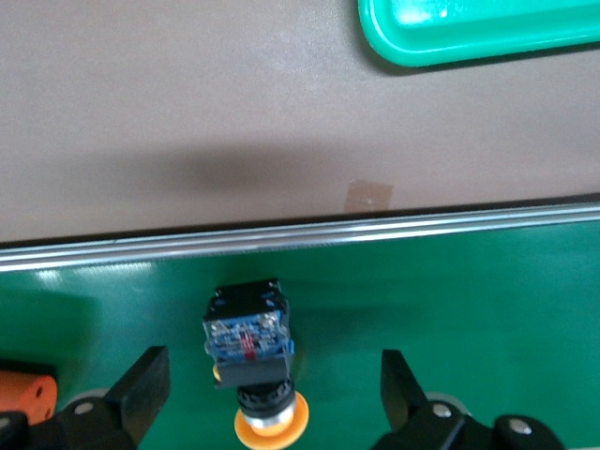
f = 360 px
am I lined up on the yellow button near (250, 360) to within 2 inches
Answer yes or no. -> yes
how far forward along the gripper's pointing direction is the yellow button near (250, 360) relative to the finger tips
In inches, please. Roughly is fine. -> 1 inch
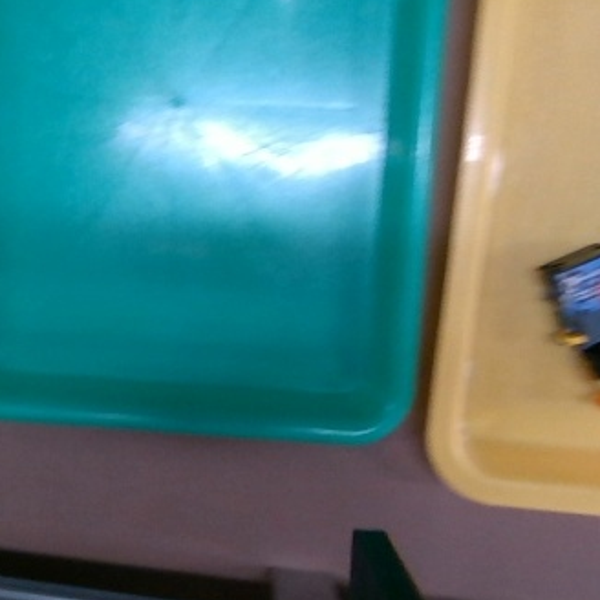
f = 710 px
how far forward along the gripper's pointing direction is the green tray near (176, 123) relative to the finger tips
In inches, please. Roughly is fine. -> 8 inches
